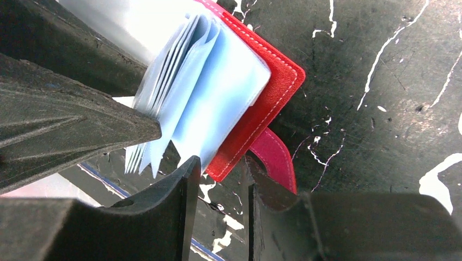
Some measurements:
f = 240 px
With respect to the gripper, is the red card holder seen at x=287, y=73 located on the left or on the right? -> Right
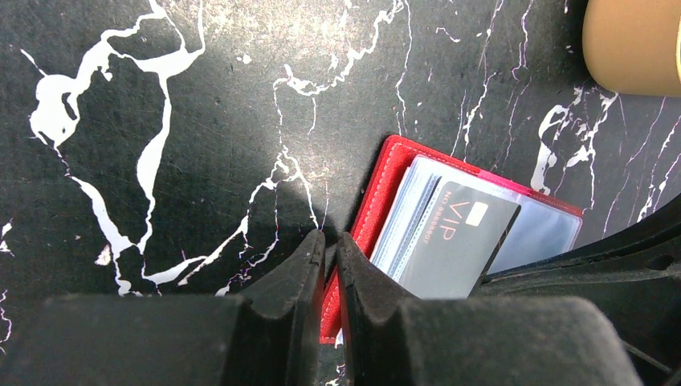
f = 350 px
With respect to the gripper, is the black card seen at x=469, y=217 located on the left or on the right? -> Right
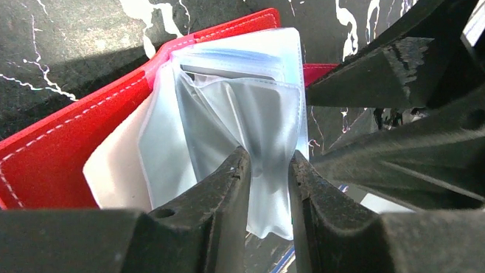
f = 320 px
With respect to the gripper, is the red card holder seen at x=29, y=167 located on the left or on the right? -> Left
